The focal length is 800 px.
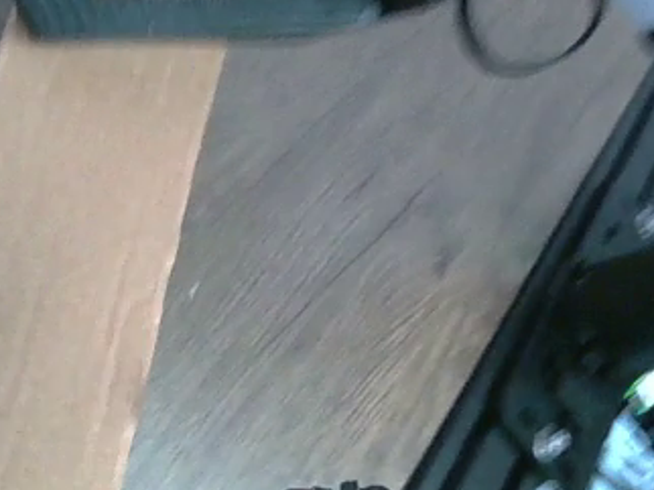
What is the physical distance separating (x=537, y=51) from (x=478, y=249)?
15.9 centimetres

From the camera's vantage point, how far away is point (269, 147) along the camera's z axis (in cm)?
34.1

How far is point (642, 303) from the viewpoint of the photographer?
0.38 metres

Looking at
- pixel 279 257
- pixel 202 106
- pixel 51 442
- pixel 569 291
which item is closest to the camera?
pixel 51 442

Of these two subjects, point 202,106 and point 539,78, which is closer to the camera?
point 202,106

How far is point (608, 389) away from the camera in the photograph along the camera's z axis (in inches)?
16.34

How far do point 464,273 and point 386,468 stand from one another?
0.11 meters

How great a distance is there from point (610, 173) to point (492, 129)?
10.9 centimetres

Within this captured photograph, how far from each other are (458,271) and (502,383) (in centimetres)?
5.8

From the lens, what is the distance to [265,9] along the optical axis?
186mm

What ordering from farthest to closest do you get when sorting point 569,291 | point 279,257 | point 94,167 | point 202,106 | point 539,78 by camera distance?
point 539,78 → point 569,291 → point 279,257 → point 202,106 → point 94,167

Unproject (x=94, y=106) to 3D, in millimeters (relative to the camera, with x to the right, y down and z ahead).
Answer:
(-55, -32, 187)

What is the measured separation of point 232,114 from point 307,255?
6.7 centimetres

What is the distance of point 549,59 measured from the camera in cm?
49.9

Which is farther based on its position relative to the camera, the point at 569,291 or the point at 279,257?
the point at 569,291

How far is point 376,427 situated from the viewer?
0.34 meters

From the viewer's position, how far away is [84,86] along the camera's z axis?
0.19 meters

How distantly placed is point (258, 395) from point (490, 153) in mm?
206

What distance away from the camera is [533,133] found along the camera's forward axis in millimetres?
467

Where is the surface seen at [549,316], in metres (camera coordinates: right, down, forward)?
(0.115, 0.037, 0.411)

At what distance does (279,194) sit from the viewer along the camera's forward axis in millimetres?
338

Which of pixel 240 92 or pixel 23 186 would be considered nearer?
pixel 23 186

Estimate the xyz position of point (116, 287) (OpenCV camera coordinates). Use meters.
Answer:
(-0.046, 0.009, 0.175)
